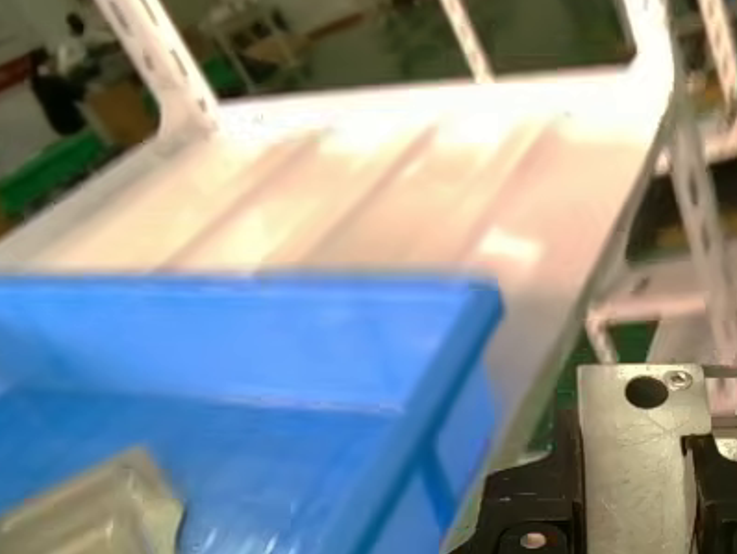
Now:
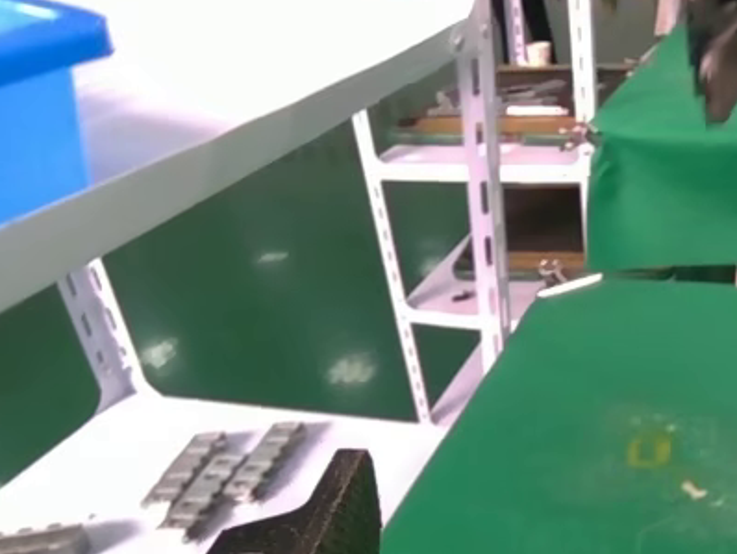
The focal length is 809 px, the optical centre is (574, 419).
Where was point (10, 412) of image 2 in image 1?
hidden
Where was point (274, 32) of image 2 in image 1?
[511, 150]
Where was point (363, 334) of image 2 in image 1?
hidden
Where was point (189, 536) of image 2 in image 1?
out of view
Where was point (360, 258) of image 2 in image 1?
hidden
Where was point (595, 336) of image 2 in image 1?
out of view
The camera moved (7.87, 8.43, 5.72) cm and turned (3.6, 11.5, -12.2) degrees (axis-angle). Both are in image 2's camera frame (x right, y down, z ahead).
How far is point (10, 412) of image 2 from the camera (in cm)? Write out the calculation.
Match in image 1: hidden, so can't triangulate
Depth by eye ≈ 226.6 cm
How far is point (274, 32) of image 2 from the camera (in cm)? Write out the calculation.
Match in image 1: (511, 150)
Lens distortion: small
Without the rotation = (511, 150) rotated by (-3.6, -11.5, 12.2) degrees = (401, 174)
Shift in y = 174 - 32 = 142 px
Pixels from centre = 174 - 419 = -245 px
Depth = (focal length * move down - pixels from centre * move ahead) / shift = (809 * 8.43 - (-245) * 5.72) / 142 = (6819.87 - (-1401.4)) / 142 = 8221.27 / 142 = 57.9 cm
